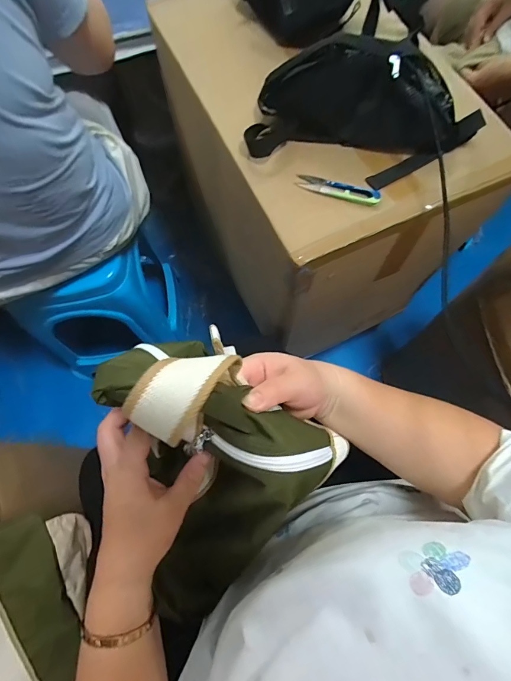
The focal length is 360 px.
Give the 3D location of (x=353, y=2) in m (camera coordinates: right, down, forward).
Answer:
(0.159, -0.549, 0.577)

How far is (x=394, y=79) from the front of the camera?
0.47 m

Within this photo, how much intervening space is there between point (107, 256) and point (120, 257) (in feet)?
0.20

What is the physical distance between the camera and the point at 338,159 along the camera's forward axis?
0.53 meters

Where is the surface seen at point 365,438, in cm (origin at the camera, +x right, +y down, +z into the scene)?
(11.0, 9.8, 35.6)

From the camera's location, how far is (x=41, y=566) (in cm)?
43.4

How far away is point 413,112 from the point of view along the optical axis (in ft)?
1.62

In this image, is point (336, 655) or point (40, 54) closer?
point (336, 655)

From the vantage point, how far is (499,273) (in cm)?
61.4

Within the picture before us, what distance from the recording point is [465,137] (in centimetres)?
50.3

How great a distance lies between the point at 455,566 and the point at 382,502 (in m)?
0.18

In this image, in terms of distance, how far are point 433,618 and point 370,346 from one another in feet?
3.33

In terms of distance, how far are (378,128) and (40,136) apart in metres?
0.46

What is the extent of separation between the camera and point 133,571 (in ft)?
0.88

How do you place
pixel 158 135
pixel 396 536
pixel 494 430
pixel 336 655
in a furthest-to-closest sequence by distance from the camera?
pixel 158 135
pixel 494 430
pixel 396 536
pixel 336 655

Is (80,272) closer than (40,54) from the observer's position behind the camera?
No

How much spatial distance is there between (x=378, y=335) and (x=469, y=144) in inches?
26.90

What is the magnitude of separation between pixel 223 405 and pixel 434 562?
0.539ft

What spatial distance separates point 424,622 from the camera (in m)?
0.20

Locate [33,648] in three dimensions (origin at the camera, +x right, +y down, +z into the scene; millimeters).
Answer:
(-258, 357, 413)

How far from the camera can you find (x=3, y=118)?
1.278ft

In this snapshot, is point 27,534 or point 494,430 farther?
point 27,534

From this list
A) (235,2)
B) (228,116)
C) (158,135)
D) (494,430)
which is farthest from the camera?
(158,135)
